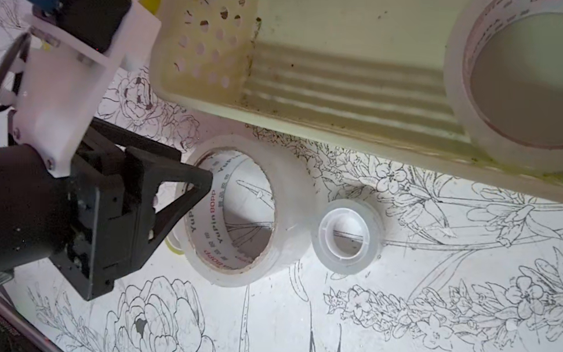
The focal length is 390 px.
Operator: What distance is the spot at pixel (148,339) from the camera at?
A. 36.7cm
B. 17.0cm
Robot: A
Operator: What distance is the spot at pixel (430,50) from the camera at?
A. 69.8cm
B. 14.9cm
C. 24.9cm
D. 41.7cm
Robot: C
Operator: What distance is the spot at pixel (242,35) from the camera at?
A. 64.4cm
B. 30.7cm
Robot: B
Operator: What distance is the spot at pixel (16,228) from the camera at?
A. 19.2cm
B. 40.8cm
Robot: A
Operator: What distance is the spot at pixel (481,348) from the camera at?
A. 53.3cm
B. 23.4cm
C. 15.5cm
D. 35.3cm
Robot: B
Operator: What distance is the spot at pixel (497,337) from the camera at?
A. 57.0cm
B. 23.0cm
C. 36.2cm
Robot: B
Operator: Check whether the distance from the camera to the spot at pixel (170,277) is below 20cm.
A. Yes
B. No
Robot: B
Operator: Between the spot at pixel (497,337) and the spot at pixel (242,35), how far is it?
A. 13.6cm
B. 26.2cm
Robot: B
